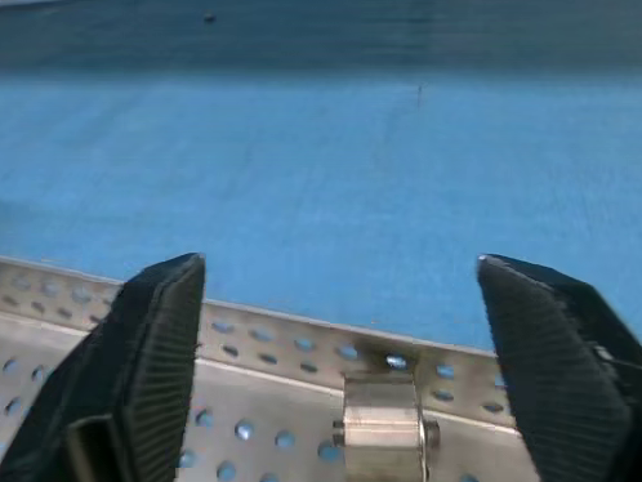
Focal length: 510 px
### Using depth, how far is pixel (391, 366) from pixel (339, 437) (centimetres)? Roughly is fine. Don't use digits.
three centimetres

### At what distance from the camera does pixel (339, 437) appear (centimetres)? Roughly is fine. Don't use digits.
sixteen centimetres

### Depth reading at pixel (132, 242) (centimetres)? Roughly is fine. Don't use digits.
twenty-four centimetres

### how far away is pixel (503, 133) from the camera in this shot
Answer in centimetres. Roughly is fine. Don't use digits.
twenty-seven centimetres

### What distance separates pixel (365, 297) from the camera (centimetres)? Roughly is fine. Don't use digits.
twenty centimetres

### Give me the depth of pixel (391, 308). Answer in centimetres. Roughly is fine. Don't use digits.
twenty centimetres

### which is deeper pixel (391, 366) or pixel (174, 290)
pixel (391, 366)

